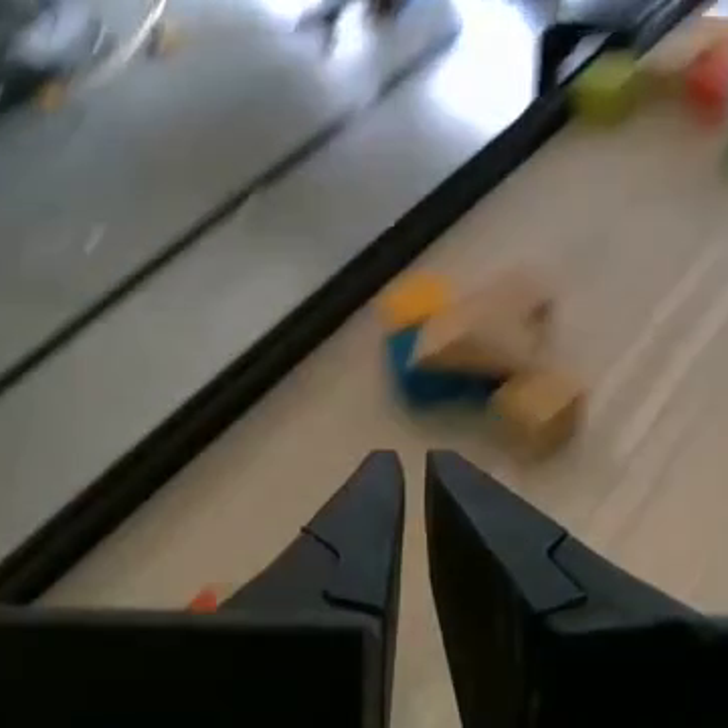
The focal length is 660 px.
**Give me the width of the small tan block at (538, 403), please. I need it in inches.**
Somewhere near 1.7 in.

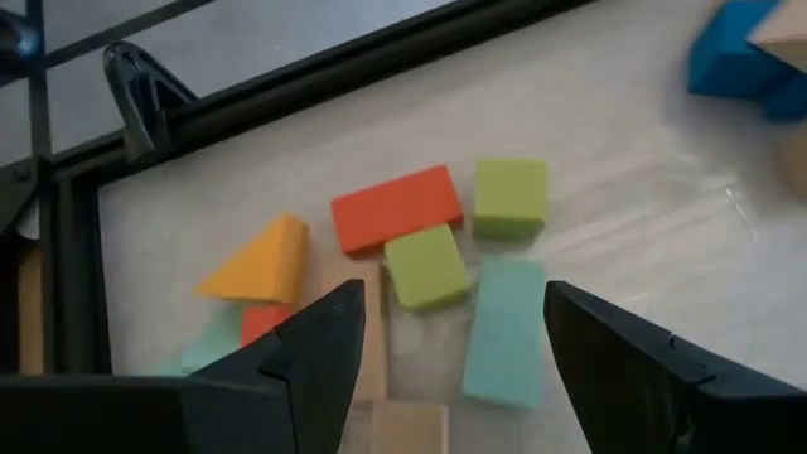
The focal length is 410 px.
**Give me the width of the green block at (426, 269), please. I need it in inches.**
Somewhere near 1.2 in.

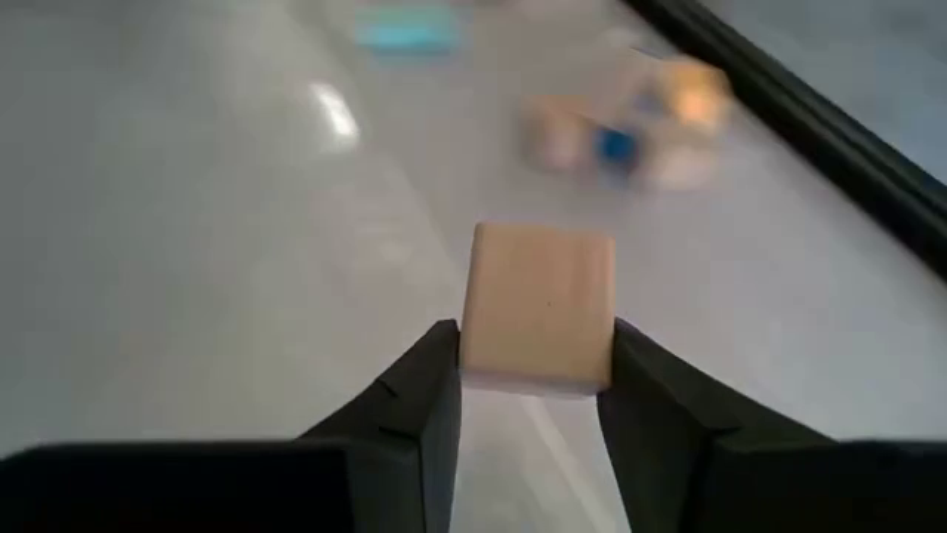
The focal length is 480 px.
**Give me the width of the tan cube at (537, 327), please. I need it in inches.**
Somewhere near 1.2 in.

